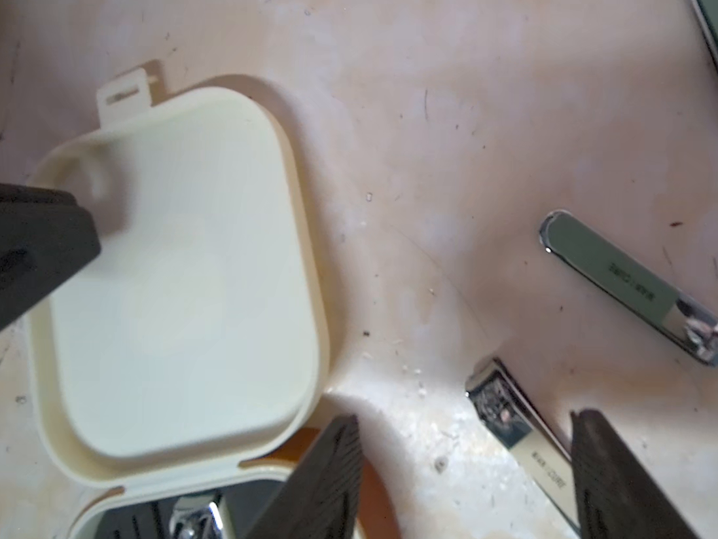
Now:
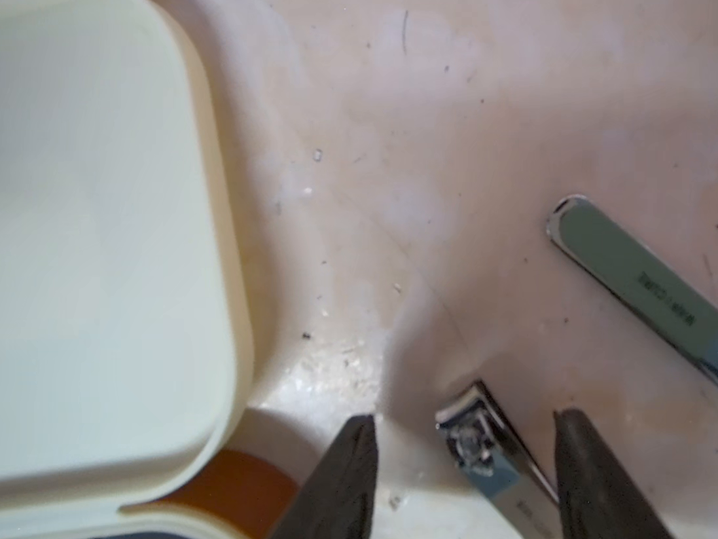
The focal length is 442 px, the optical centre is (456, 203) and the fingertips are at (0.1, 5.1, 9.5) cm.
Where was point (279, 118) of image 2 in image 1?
[341, 173]
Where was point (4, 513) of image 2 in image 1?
[159, 472]
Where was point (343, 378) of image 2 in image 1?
[395, 365]
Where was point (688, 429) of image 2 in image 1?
[669, 392]
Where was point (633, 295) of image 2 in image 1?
[606, 280]
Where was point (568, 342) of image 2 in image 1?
[565, 325]
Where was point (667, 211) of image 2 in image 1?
[629, 216]
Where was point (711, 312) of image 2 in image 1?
[668, 289]
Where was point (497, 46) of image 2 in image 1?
[491, 107]
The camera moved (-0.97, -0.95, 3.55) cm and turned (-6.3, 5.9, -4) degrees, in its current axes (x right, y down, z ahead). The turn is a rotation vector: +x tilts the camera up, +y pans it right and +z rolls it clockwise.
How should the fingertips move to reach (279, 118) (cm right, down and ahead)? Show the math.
Same point in image 1: (341, 173)
Lens distortion: small
With the camera's turn undone = (341, 173) rotated by (6.3, -5.9, 4) degrees = (293, 112)
Disparity in x = 293 - 279 = 14 px
Pixels from centre = 293 - 456 = -163 px
Depth = (focal length × move right - pixels from centre × move ahead) / disparity = (442 × (-0.97) - (-163) × 3.55) / 14 = (-428.74 - (-578.65)) / 14 = 149.91 / 14 = 10.7 cm
Right of the camera ≈ -4.3 cm
Down from the camera ≈ -1.9 cm
From the fingertips = (right, down, depth) - fingertips = (-4.3, -1.9, 10.7) - (0.1, 5.1, 9.5) = (-4.4, -7.0, 1.2) cm
Between the fingers? no
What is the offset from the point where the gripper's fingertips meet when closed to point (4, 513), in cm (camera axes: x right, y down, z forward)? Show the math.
Same point in image 1: (159, 472)
Lens distortion: small
With the camera's turn undone = (159, 472) rotated by (6.3, -5.9, 4) degrees = (91, 404)
Disparity in y = 404 - 513 = -109 px
Pixels from centre = 404 - 203 = 201 px
Depth = (focal length × move down - pixels from centre × move ahead) / disparity = (442 × (-0.95) - 201 × 3.55) / (-109) = (-419.9 - 713.55) / (-109) = -1133.45 / (-109) = 10.4 cm
Right of the camera ≈ -10.7 cm
Down from the camera ≈ 6.8 cm
From the fingertips = (right, down, depth) - fingertips = (-10.7, 6.8, 10.4) - (0.1, 5.1, 9.5) = (-10.8, 1.7, 0.9) cm
Between the fingers? no
